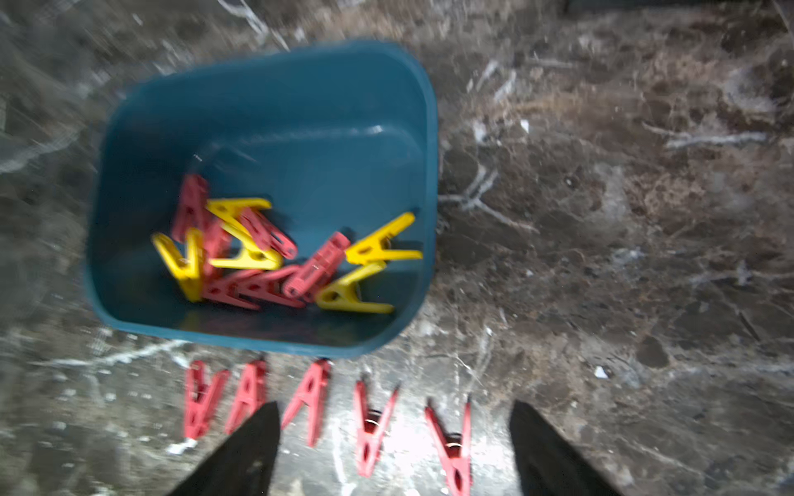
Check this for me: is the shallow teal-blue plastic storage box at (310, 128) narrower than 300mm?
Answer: Yes.
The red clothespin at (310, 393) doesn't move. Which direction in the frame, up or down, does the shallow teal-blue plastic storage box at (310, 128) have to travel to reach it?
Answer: Down.
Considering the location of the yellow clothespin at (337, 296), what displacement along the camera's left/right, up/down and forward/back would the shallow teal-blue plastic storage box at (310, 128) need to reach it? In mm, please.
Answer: 27mm to the right; 126mm down; 21mm back.
